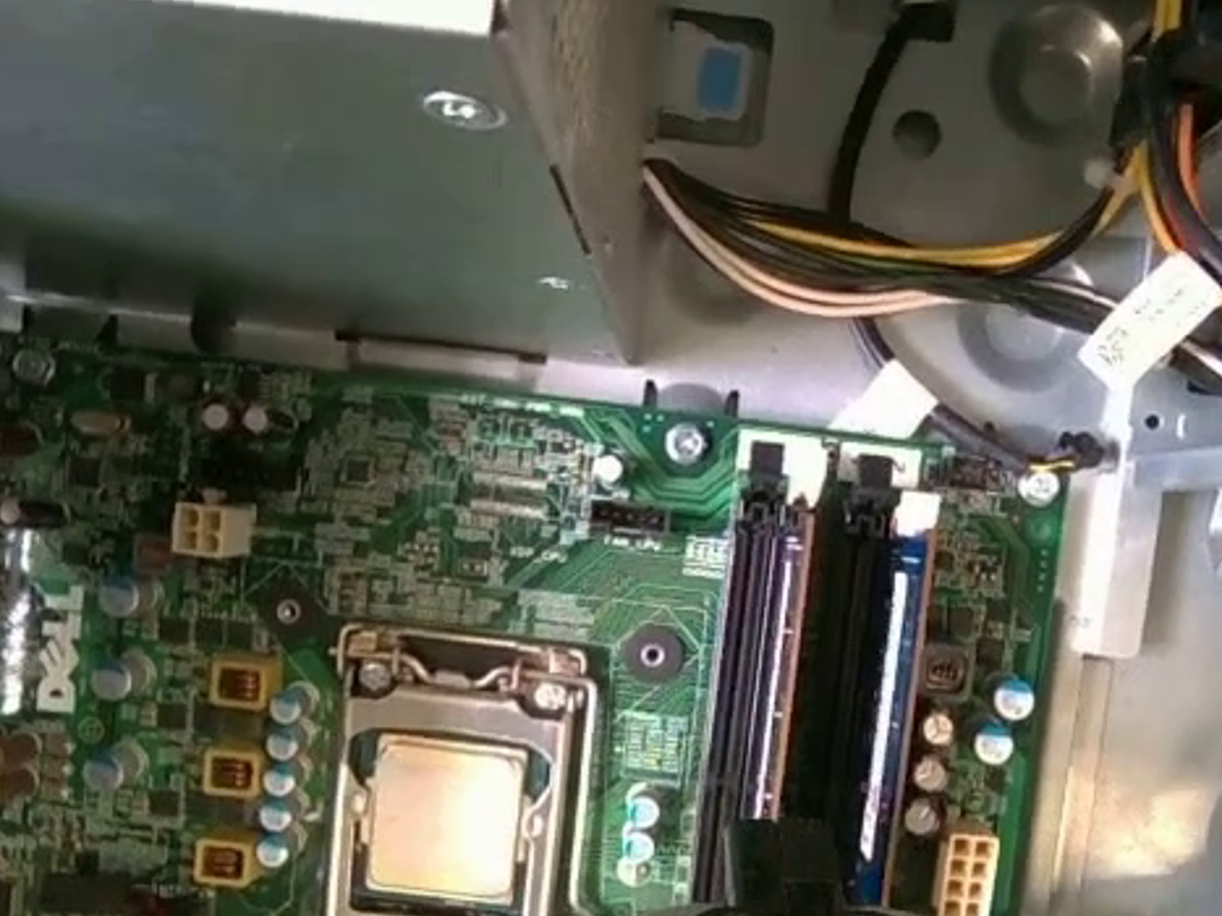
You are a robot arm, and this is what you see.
I'm about to grab the square silver processor located at x=443, y=825. How wide is it?
A. 3.0 cm B. 1.5 cm C. 0.8 cm D. 5.9 cm
A
depth of the square silver processor located at x=443, y=825
A. 38.0 cm B. 11.4 cm C. 20.9 cm
C
